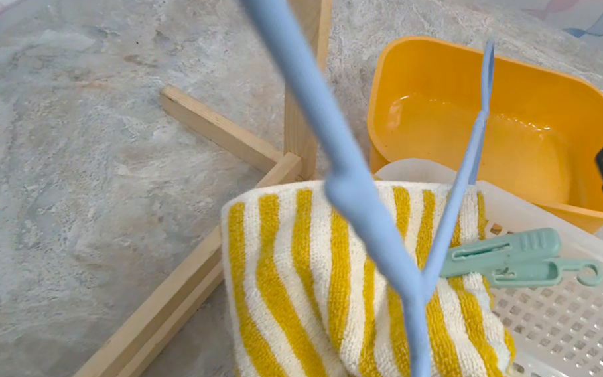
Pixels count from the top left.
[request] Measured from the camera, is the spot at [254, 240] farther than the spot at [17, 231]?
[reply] Nope.
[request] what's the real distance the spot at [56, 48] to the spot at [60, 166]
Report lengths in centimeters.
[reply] 13.1
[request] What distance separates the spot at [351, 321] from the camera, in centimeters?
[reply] 19.3
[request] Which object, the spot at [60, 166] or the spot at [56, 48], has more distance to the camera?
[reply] spot at [56, 48]
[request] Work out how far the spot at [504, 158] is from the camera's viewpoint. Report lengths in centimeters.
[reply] 42.1
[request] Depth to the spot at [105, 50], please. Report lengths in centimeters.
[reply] 48.1
